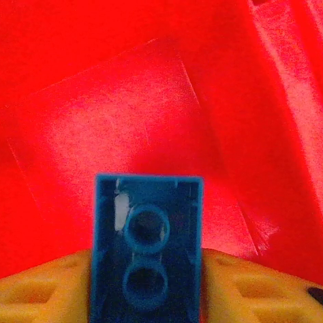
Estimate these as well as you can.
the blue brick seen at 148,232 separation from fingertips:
1.5 centimeters
